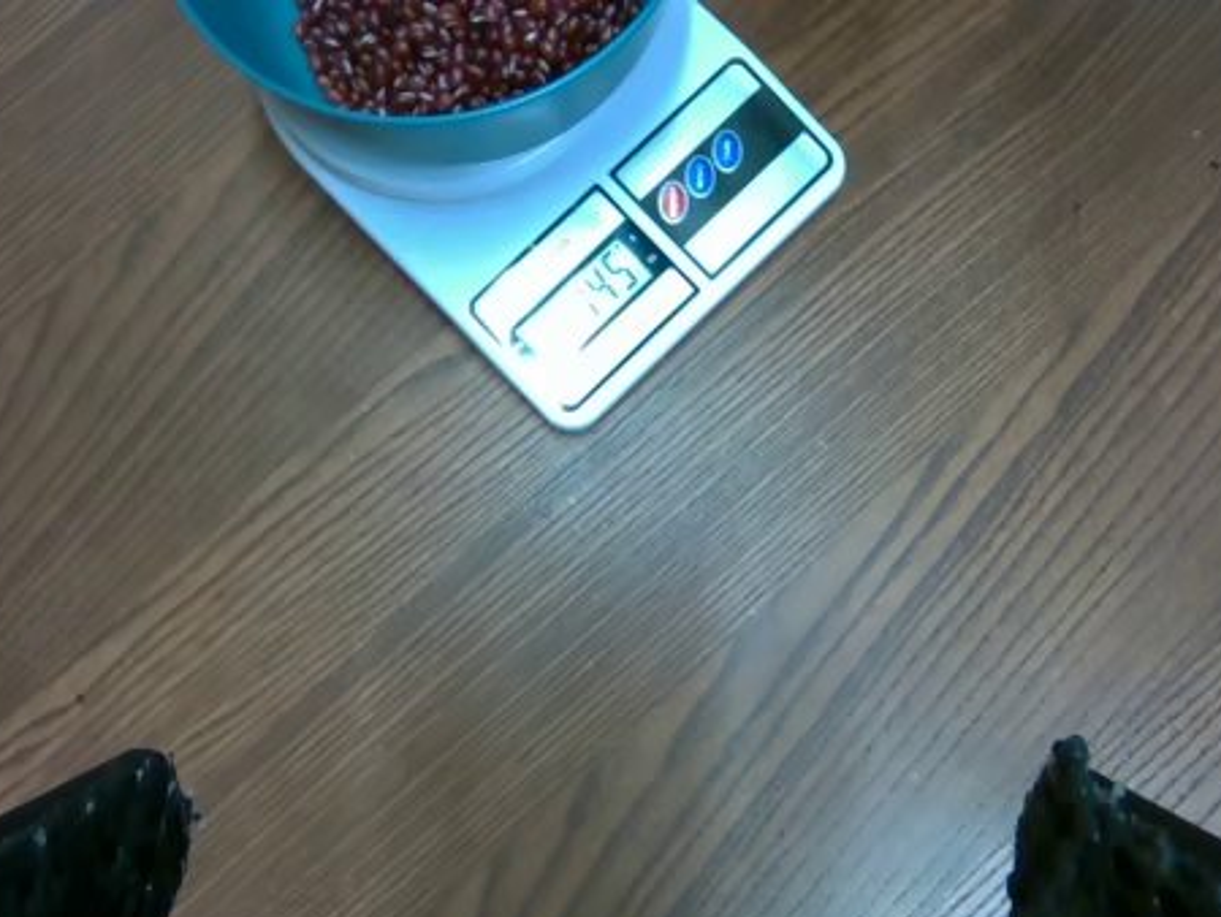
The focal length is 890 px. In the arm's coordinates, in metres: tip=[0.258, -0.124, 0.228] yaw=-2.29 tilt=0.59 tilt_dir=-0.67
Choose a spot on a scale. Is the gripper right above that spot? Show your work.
Scale: at (576, 245)
Spot straight below the gripper: (630, 667)
Gap right in the image: about -0.021 m
Gap up in the image: about 0.154 m
Image right, in the arm's axes = (cos(yaw), sin(yaw)) = (cos(-2.29), sin(-2.29)) = (-0.659, -0.752)
Image up, in the arm's axes = (-sin(yaw), cos(yaw)) = (0.752, -0.659)
Move = gap right * image right + gap up * image up = -0.021 * (-0.659, -0.752) + 0.154 * (0.752, -0.659) = (0.130, -0.086) m
New position = tip + move = (0.258, -0.124) + (0.130, -0.086) = (0.388, -0.210) m
Distance to move = sqrt(0.130^2 + (-0.086)^2) = 0.156 m
Lined up (within 0.02 m)? 0.156 >= 0.02, so no
